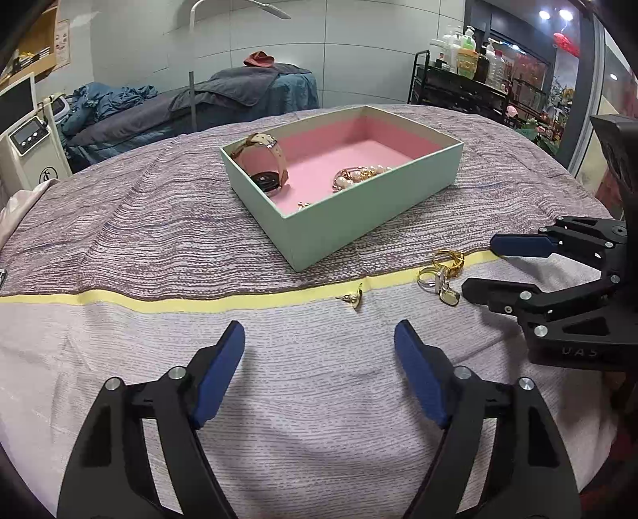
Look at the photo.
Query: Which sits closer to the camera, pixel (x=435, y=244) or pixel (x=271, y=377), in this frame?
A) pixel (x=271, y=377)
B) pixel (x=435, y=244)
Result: A
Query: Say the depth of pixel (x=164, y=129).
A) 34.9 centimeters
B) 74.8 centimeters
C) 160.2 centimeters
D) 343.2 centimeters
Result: B
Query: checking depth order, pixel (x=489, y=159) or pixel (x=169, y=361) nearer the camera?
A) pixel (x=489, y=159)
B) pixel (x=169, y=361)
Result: B
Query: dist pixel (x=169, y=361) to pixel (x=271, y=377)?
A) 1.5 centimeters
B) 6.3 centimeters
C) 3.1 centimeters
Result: B
